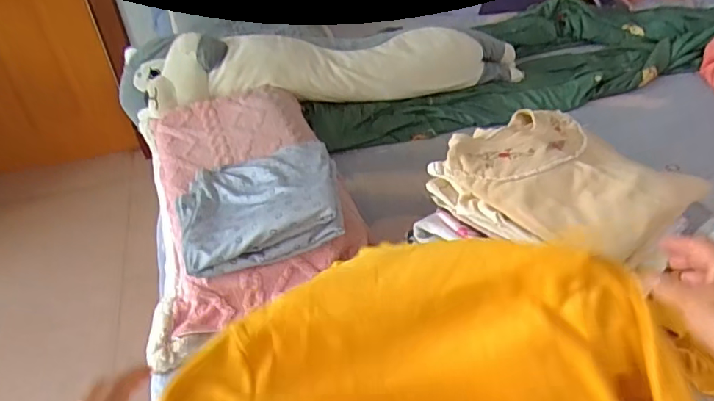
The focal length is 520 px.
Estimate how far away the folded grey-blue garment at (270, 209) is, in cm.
85.1
